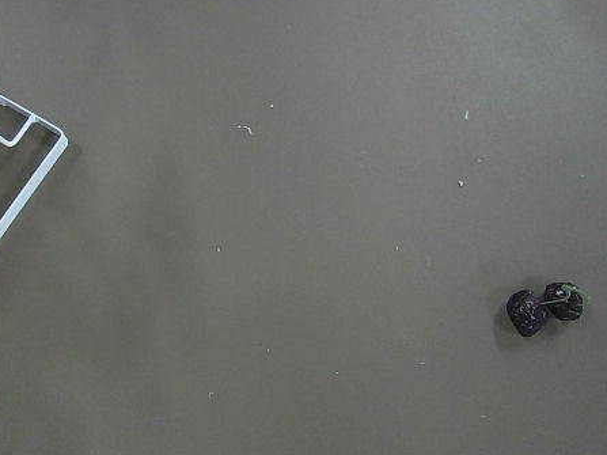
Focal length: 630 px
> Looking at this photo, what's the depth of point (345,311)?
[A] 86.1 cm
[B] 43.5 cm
B
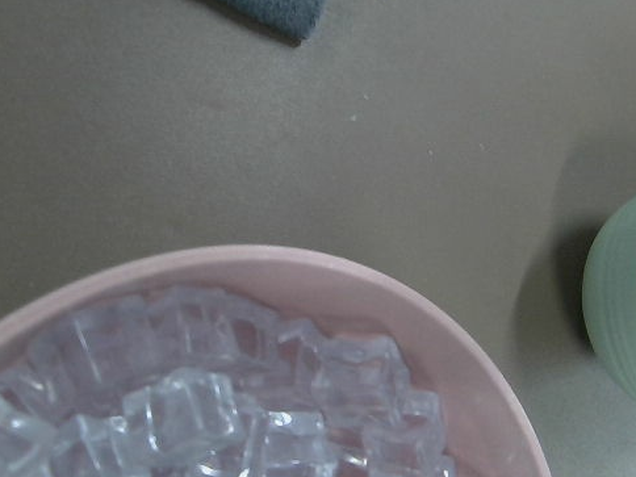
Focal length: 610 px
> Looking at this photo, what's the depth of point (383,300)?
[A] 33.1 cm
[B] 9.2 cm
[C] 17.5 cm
C
